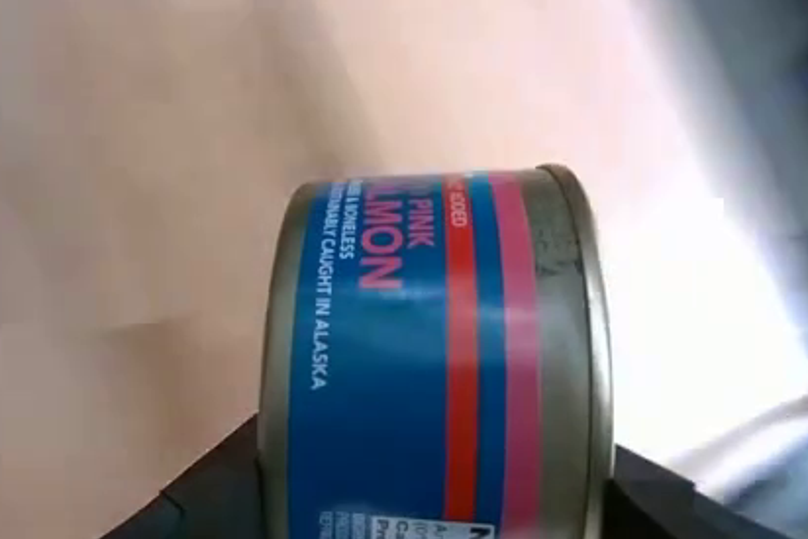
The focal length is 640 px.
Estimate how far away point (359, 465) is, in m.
0.077
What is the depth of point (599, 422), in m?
0.075
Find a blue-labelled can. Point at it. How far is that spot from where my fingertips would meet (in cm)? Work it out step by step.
Where the fingertips would meet: pixel (420, 439), depth ~ 10.9 cm
Blue-labelled can: pixel (436, 396), depth ~ 7.6 cm
Forward = object depth - fingertip depth = 7.6 - 10.9 = -3.3 cm
Right of the fingertips ~ -0.1 cm
Down from the fingertips ~ -1.1 cm
Straight-line distance = sqrt(forward**2 + right**2 + down**2) = sqrt((-3.3)**2 + (-0.1)**2 + (-1.1)**2) = 3.5 cm
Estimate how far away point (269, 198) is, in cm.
36.9
